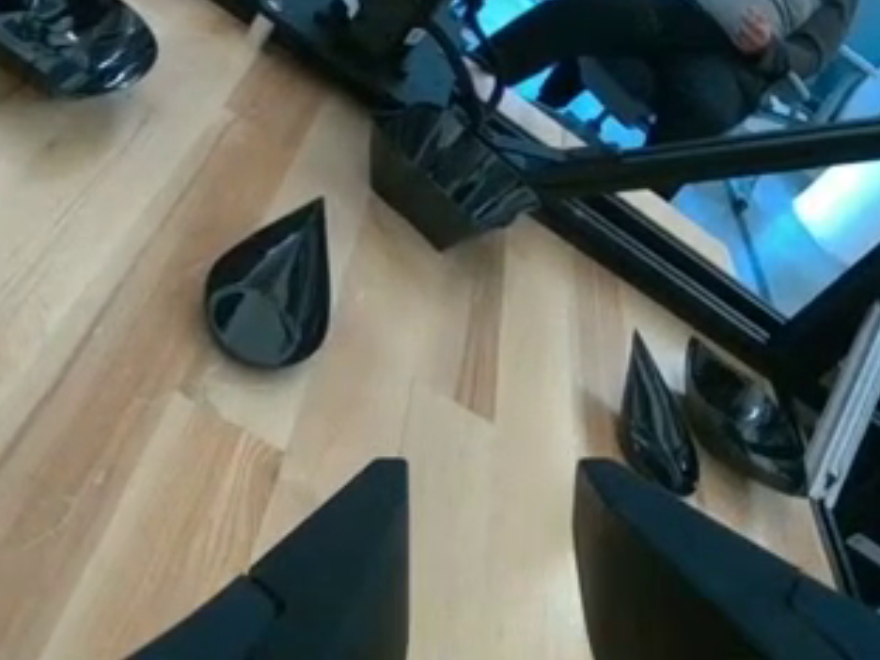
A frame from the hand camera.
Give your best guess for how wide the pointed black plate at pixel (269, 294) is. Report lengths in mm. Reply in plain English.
The pointed black plate at pixel (269, 294) measures 49 mm across.
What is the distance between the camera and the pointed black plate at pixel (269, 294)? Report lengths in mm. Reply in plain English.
Seen from the camera, the pointed black plate at pixel (269, 294) lies at a depth of 349 mm.
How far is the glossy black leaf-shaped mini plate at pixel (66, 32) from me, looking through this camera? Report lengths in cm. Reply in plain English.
The distance from the camera to the glossy black leaf-shaped mini plate at pixel (66, 32) is 38.1 cm.
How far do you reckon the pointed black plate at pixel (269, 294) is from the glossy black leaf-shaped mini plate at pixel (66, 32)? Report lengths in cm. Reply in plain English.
Straight-line distance, the pointed black plate at pixel (269, 294) to the glossy black leaf-shaped mini plate at pixel (66, 32): 14.8 cm.
